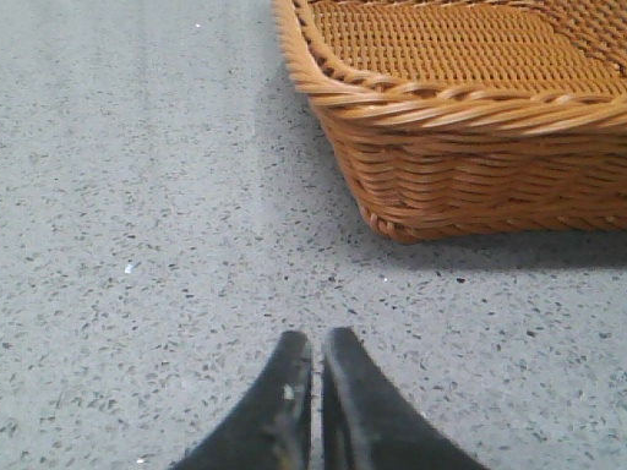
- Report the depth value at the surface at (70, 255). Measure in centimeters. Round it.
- Roughly 21 cm from the viewpoint.
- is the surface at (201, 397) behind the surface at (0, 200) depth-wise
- No.
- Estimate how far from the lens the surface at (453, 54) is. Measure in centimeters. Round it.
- Close to 37 cm.
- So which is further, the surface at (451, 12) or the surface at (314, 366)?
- My answer is the surface at (451, 12).
